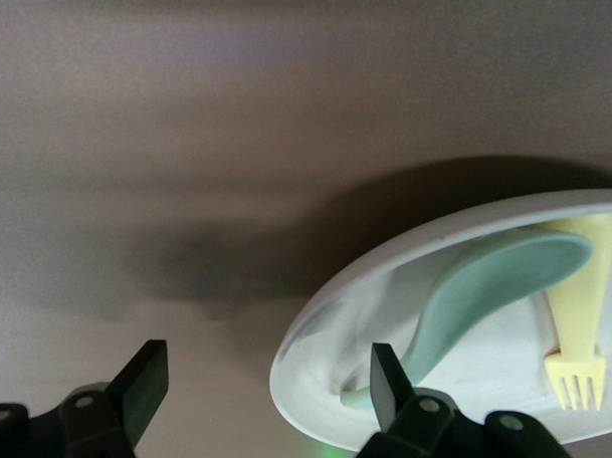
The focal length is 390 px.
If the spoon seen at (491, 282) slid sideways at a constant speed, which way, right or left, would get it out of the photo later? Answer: left
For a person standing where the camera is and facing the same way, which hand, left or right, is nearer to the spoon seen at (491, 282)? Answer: right
